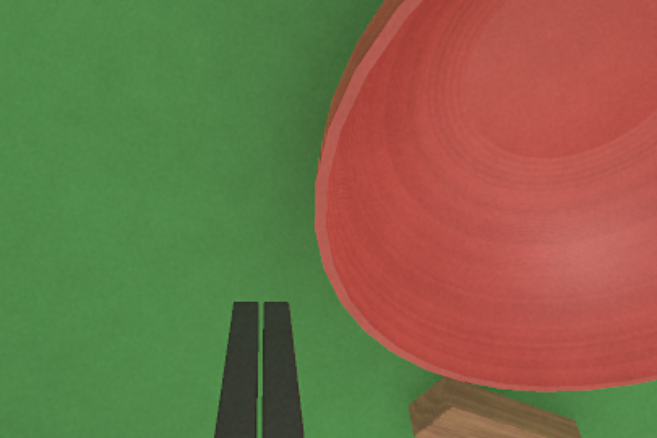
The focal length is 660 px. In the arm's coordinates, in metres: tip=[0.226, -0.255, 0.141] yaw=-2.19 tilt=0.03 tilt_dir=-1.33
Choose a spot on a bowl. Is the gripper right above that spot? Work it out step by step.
Bowl: at (566, 140)
Spot straight below the gripper: (257, 22)
Error right in the picture ≈ 0.111 m
Error up in the picture ≈ -0.041 m
Picture right, in the arm's axes = (cos(yaw), sin(yaw)) = (cos(-2.19), sin(-2.19)) = (-0.580, -0.814)
Picture up, in the arm's axes = (-sin(yaw), cos(yaw)) = (0.814, -0.580)
Move = error right × picture right + error up × picture up = 0.111 × (-0.580, -0.814) + (-0.041) × (0.814, -0.580) = (-0.098, -0.067) m
New position = tip + move = (0.226, -0.255) + (-0.098, -0.067) = (0.128, -0.322) m
Distance to move = √((-0.098)² + (-0.067)²) = 0.119 m
Lined up (within 0.02 m)? 0.119 ≥ 0.02, so no
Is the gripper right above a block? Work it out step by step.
Block: at (493, 427)
Spot straight below the gripper: (257, 22)
Error right in the picture ≈ 0.125 m
Error up in the picture ≈ -0.208 m
Picture right, in the arm's axes = (cos(yaw), sin(yaw)) = (cos(-2.19), sin(-2.19)) = (-0.580, -0.814)
Picture up, in the arm's axes = (-sin(yaw), cos(yaw)) = (0.814, -0.580)
Move = error right × picture right + error up × picture up = 0.125 × (-0.580, -0.814) + (-0.208) × (0.814, -0.580) = (-0.242, 0.019) m
New position = tip + move = (0.226, -0.255) + (-0.242, 0.019) = (-0.016, -0.236) m
Distance to move = √((-0.242)² + 0.019²) = 0.243 m
Lined up (within 0.02 m)? 0.243 ≥ 0.02, so no
